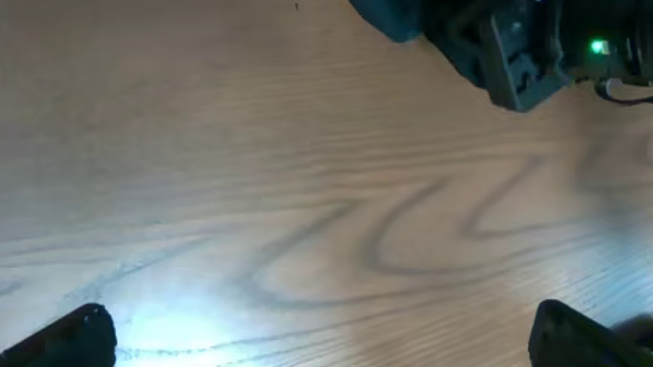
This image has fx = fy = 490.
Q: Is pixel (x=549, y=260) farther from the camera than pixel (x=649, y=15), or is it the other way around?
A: It's pixel (x=549, y=260).
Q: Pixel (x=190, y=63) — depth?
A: The camera is 30.6 cm from pixel (x=190, y=63).
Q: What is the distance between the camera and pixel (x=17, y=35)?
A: 26.4 cm or so.
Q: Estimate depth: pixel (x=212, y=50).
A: Maybe 31.2 cm.
